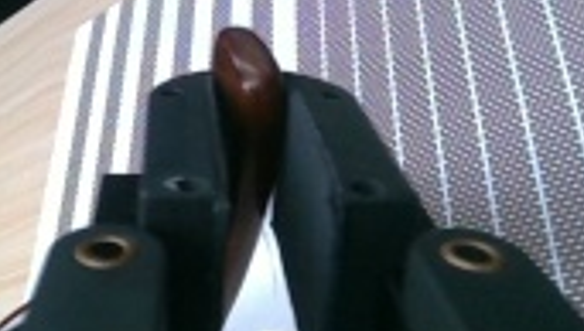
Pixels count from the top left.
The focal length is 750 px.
### how far away is pixel (56,49) from the camera in this shot
Use cm. Reply in plain English.
Approximately 41cm.

### Tell me the distance from the viewpoint to pixel (196,25). Use cm. Reply in plain English.
I'd say 33cm.

### I'd like the distance from the camera to pixel (312,29). Use cm. Reply in plain English.
I'd say 28cm.

### Range to pixel (97,284), in cm? Reply in plain English.
It's roughly 6cm from the lens.

